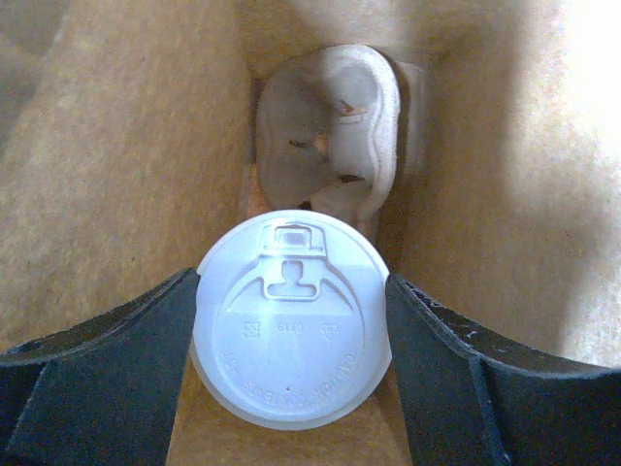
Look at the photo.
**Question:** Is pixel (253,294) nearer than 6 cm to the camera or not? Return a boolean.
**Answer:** False

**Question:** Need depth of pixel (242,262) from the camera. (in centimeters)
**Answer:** Depth: 13.8 cm.

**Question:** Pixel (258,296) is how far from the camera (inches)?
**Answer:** I'd estimate 5.5 in.

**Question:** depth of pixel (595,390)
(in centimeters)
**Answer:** Its depth is about 3.2 cm.

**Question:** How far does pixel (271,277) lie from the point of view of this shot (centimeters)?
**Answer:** Approximately 13.9 cm.

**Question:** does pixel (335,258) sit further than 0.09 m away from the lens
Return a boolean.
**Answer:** True

